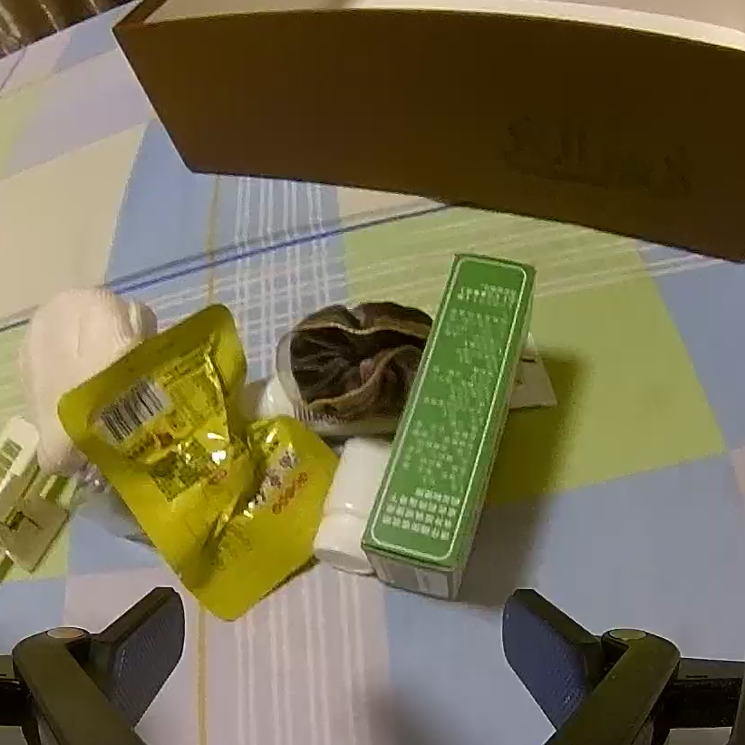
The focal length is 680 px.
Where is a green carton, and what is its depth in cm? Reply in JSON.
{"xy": [418, 537], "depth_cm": 20.2}
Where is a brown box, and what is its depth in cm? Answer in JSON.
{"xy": [538, 43], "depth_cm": 23.2}
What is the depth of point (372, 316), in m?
0.240
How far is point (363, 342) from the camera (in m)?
0.242
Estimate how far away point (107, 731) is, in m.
0.068
